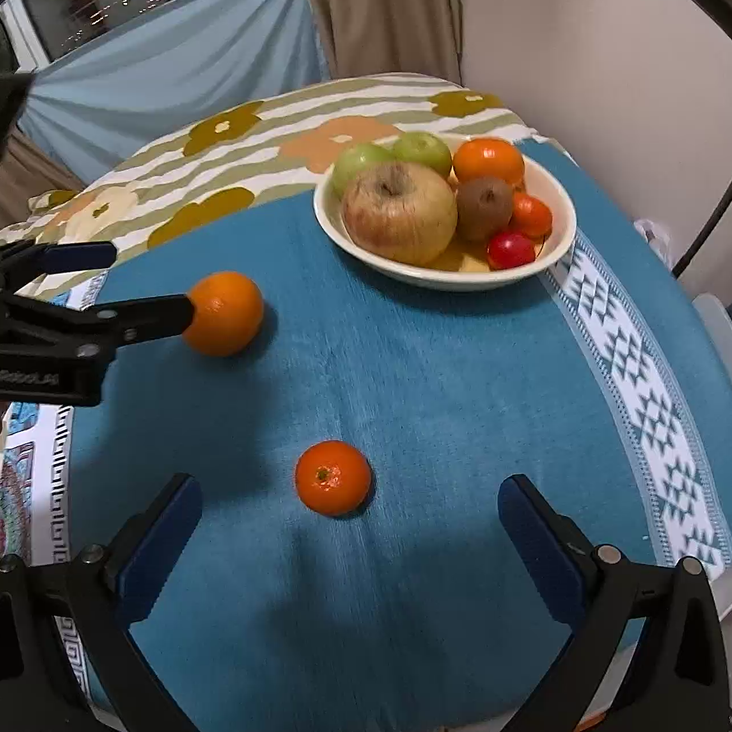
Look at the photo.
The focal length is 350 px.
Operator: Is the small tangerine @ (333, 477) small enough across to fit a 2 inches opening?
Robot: yes
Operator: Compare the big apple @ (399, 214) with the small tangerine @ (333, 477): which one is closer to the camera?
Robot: the small tangerine
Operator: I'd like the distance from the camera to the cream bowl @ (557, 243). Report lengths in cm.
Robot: approximately 19.6 centimetres
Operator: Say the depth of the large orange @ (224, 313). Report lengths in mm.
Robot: approximately 196 millimetres
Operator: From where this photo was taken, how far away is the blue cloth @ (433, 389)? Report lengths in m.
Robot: approximately 0.195 metres
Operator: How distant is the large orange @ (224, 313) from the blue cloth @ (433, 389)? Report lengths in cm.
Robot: approximately 12.9 centimetres
